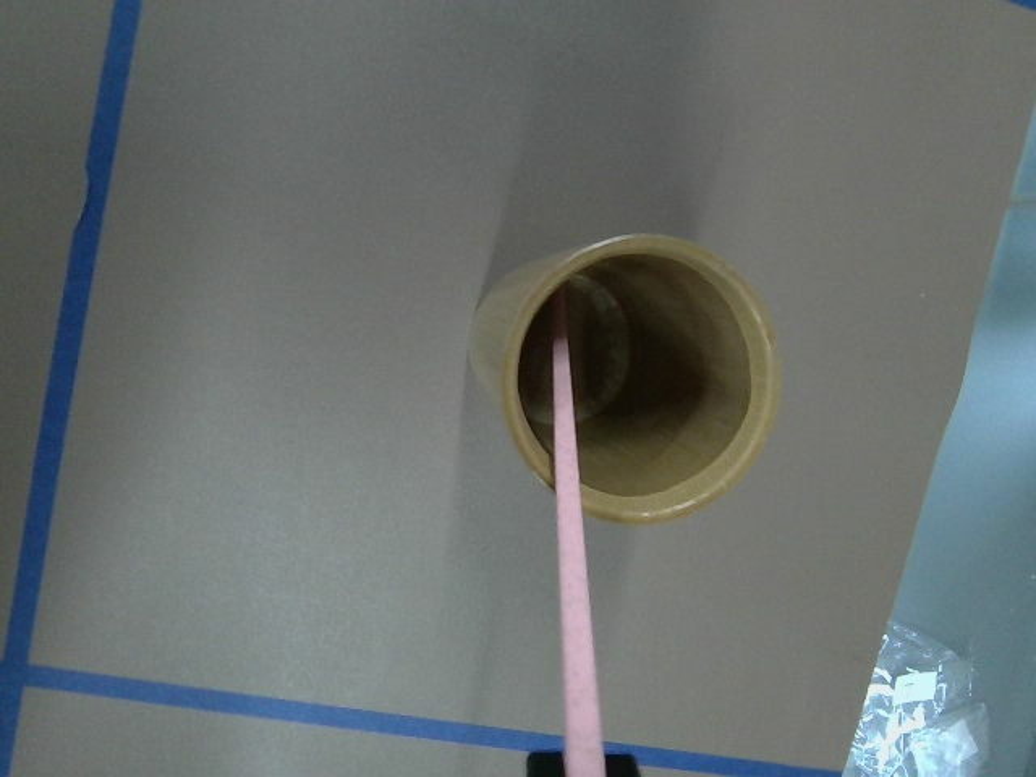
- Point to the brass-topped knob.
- I don't see the brass-topped knob anywhere in the frame.
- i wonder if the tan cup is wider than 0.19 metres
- no
